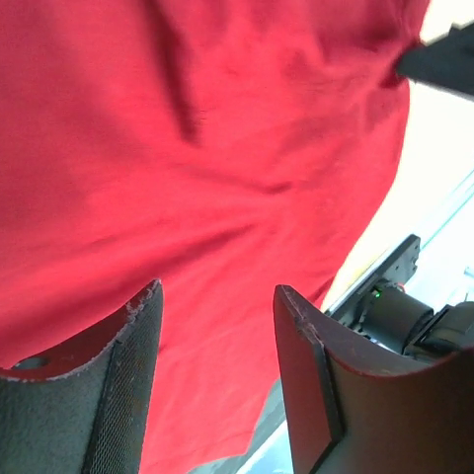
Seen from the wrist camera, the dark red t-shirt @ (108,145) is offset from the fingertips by 4.9 centimetres left.
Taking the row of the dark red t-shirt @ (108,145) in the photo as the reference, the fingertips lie below it.
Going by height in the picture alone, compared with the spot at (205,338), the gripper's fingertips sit higher.
